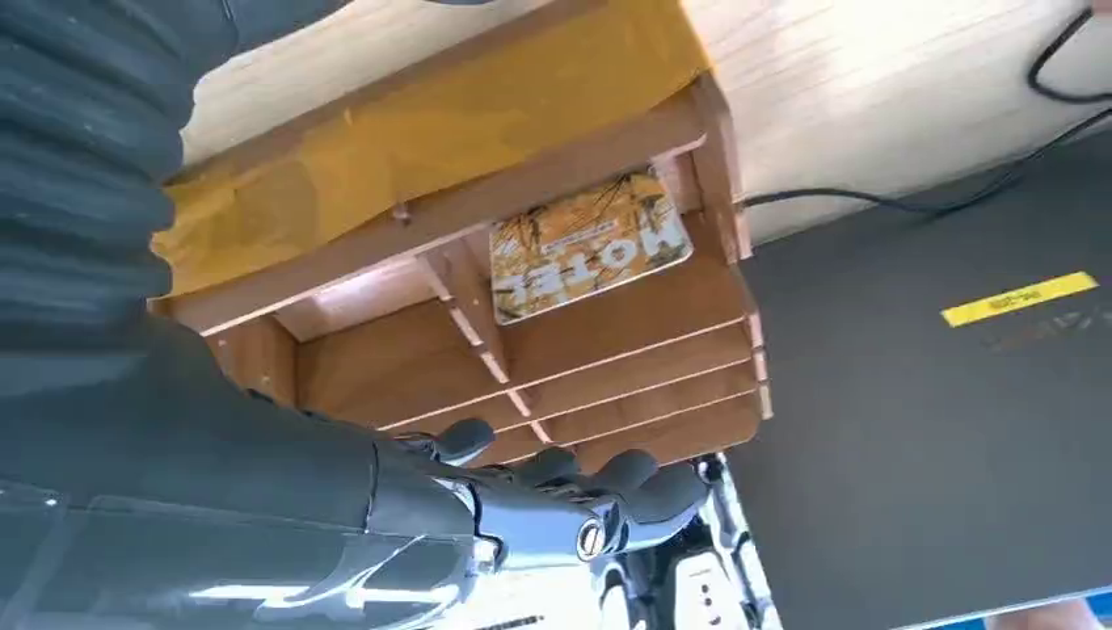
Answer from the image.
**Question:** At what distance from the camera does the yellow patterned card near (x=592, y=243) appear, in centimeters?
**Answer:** Roughly 15.9 centimeters.

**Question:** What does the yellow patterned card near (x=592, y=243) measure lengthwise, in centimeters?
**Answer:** Roughly 5.6 centimeters.

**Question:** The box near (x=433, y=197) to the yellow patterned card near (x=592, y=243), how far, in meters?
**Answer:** Roughly 0.059 meters.

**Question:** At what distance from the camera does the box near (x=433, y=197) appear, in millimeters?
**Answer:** Roughly 184 millimeters.

